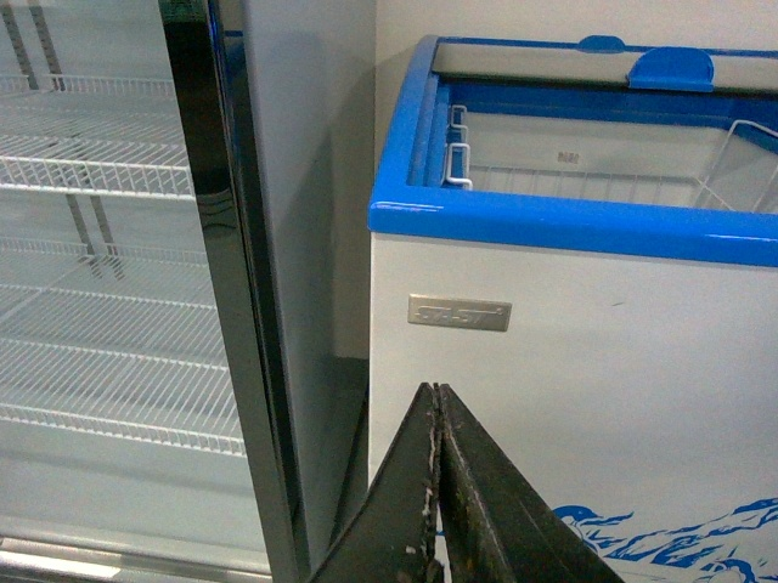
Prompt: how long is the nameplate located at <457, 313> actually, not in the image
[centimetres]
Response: 7.1

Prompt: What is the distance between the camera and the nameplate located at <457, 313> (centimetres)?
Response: 34.2

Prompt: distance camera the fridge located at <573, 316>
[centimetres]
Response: 33.3

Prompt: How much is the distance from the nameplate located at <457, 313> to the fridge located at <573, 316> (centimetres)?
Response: 7.9

